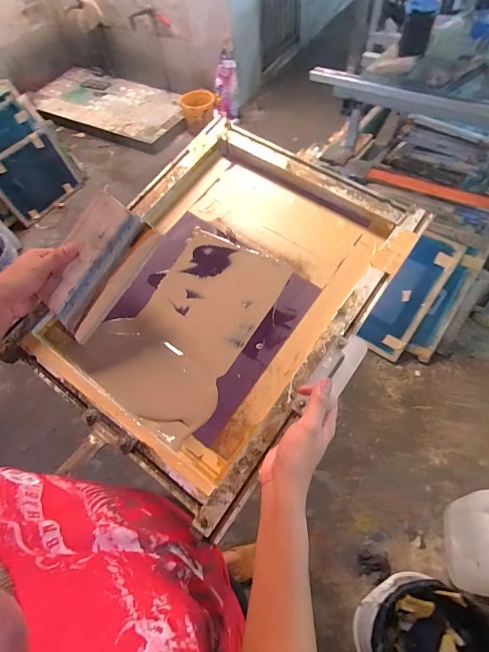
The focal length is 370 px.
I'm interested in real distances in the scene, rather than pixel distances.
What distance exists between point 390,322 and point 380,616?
1020mm

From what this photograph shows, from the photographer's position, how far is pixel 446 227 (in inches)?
56.08

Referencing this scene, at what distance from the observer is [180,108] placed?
254.0 cm

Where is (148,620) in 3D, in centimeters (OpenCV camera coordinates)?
(-6.5, 20.0, 24.8)

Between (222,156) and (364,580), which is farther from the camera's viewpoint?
(364,580)

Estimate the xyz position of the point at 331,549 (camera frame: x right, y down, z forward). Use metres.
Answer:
(0.296, 0.764, 1.247)

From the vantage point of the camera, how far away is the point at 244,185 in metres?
0.632

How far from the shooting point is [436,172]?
1.720 m

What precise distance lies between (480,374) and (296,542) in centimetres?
151.1

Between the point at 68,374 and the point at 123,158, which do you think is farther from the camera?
the point at 123,158

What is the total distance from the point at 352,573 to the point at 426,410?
673mm

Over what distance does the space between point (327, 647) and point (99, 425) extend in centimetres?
114.2

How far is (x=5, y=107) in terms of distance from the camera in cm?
190.9

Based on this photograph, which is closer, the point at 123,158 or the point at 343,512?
the point at 343,512

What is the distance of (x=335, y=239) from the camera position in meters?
0.586

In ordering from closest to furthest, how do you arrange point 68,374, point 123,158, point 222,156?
1. point 68,374
2. point 222,156
3. point 123,158

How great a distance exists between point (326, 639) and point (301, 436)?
3.680ft

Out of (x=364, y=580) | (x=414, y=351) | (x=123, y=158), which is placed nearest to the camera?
(x=364, y=580)

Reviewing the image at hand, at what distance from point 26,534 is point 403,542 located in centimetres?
132.9

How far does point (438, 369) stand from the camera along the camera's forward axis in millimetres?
1568

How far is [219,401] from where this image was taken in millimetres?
501

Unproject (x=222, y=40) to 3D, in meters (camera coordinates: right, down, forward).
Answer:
(-0.144, -1.841, 2.357)

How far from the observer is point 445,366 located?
5.157 feet
